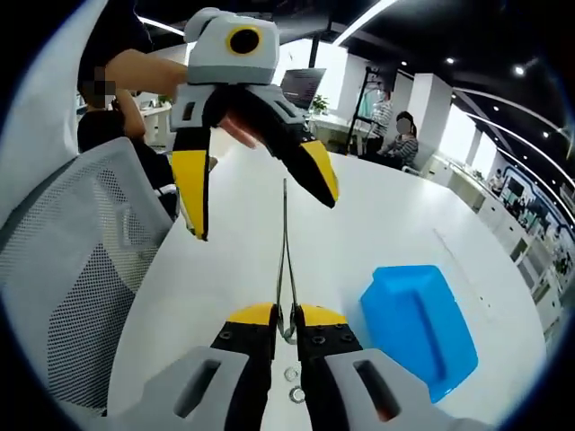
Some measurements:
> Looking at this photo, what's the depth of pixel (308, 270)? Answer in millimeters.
Approx. 239 mm.
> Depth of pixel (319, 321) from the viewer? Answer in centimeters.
Approx. 8 cm.
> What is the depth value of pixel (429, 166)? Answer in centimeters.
Approx. 274 cm.
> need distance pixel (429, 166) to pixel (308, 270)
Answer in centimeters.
Approx. 377 cm.
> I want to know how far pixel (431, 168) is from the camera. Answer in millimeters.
Approx. 2711 mm.
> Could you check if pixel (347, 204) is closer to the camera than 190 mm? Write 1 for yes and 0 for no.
0
